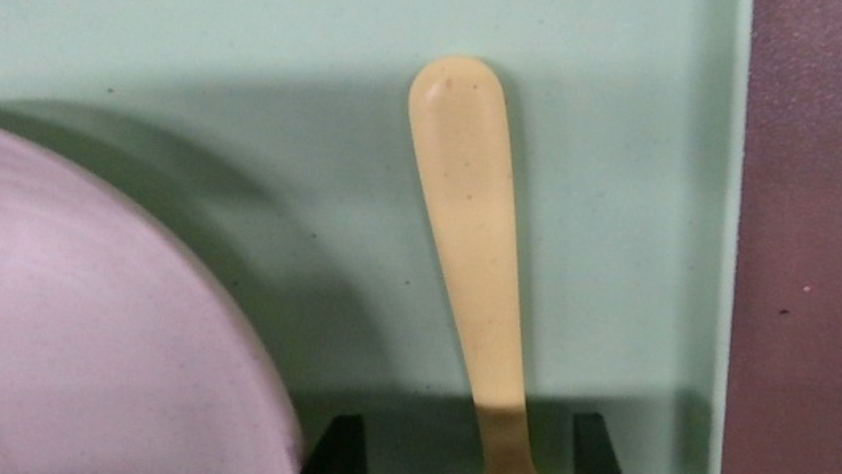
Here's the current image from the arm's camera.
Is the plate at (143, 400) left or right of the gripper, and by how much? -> left 3.4 in
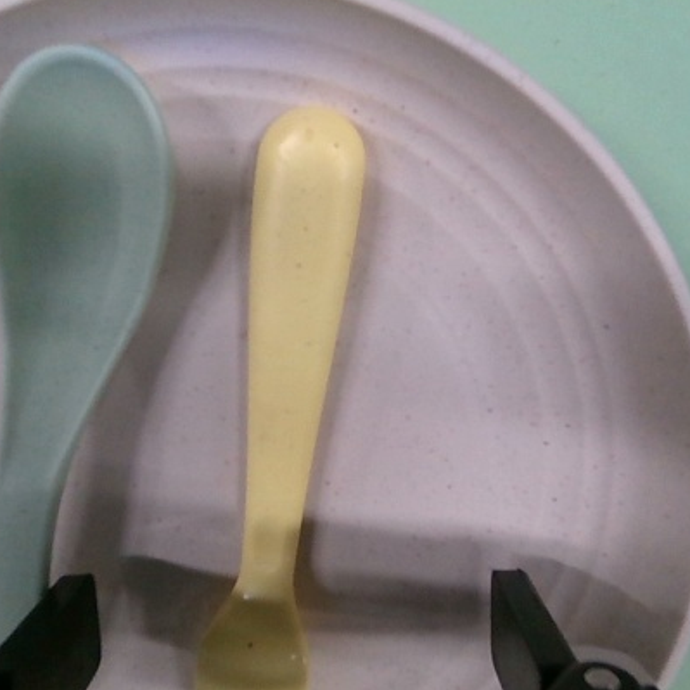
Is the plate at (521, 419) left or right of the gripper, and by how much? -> right 2.0 in
